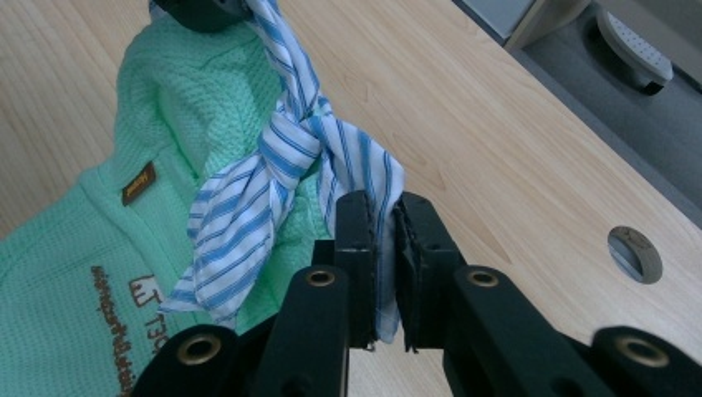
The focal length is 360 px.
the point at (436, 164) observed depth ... 289 mm
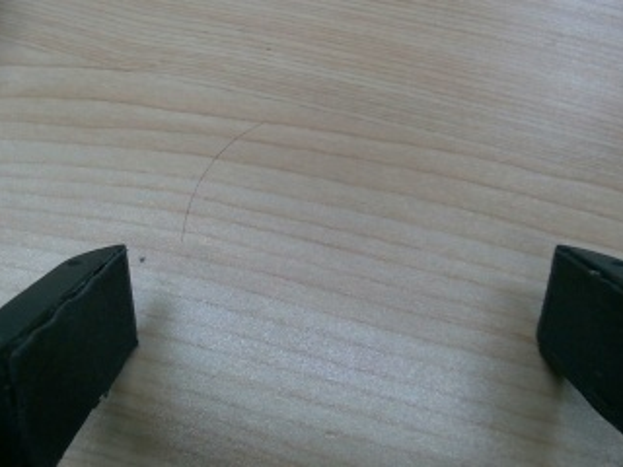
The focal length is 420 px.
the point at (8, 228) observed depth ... 106 mm
